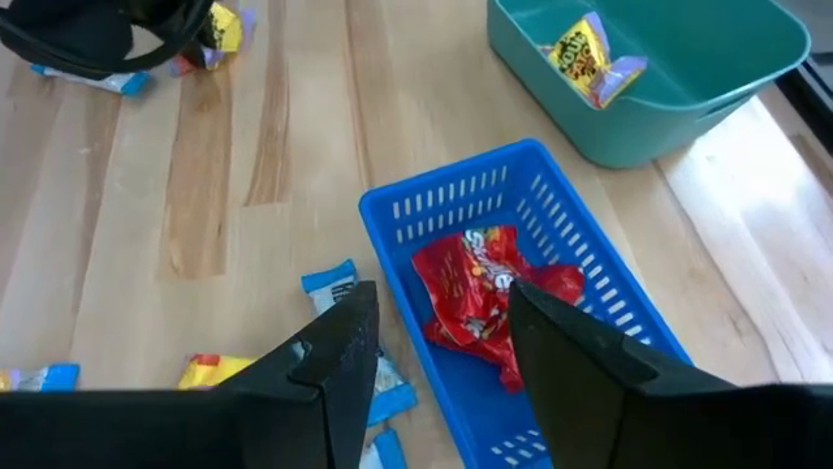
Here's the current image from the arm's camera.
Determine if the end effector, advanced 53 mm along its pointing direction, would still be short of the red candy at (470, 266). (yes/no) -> yes
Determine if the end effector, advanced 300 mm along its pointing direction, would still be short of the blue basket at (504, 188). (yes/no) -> no
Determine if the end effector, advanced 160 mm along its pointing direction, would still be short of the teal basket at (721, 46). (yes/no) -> yes
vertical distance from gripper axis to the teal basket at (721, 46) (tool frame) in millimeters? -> up by 74 mm
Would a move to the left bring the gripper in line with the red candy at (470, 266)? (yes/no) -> no
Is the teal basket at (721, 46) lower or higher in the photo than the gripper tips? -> higher
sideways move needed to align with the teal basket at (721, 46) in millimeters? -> right by 215 mm
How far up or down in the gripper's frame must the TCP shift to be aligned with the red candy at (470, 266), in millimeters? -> down by 46 mm
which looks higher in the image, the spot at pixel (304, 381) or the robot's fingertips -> the robot's fingertips
